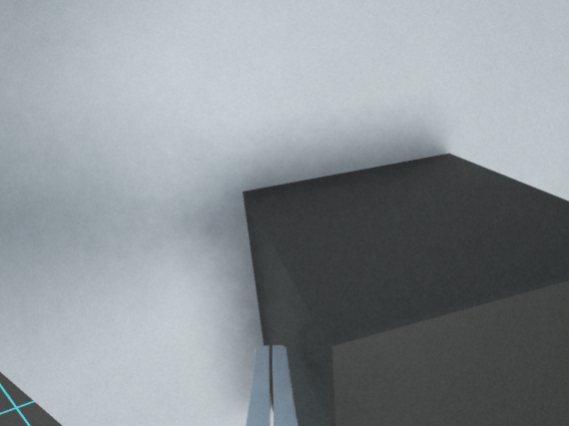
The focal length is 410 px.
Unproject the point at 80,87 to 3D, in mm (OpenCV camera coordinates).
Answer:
(-63, -39, 126)

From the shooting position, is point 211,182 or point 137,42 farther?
point 211,182

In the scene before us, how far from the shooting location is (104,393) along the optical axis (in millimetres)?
171

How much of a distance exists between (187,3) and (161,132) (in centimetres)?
4.1

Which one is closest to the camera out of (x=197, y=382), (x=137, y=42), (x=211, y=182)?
(x=137, y=42)

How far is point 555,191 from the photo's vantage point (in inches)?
7.80

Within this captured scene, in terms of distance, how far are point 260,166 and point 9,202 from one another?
83mm

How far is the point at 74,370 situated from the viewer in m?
0.163

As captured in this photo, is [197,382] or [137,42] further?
[197,382]

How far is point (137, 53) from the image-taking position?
12.7 cm

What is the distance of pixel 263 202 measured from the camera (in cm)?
14.2

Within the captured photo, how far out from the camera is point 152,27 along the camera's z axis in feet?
0.410

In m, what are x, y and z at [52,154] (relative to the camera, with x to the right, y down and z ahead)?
(-0.074, -0.019, 0.131)

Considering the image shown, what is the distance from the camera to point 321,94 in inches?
5.82

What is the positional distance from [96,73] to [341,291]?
98mm

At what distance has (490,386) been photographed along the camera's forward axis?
9.7 cm

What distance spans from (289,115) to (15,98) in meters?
0.086
